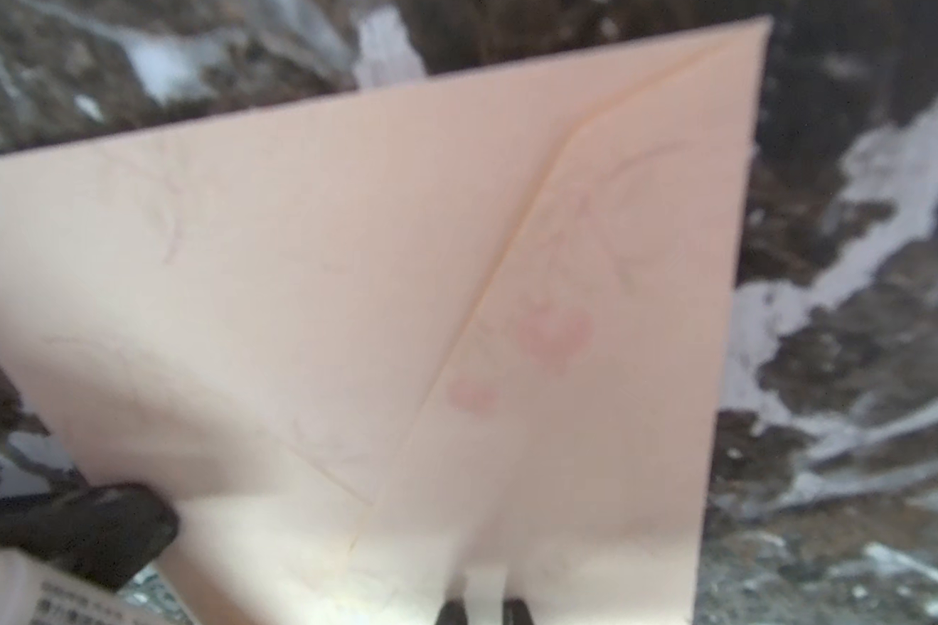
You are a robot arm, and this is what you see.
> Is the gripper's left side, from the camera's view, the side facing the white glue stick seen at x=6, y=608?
Yes
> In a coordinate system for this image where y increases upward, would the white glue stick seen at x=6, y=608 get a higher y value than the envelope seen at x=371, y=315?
No
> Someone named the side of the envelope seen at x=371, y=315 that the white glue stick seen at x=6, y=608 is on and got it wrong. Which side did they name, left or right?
Right
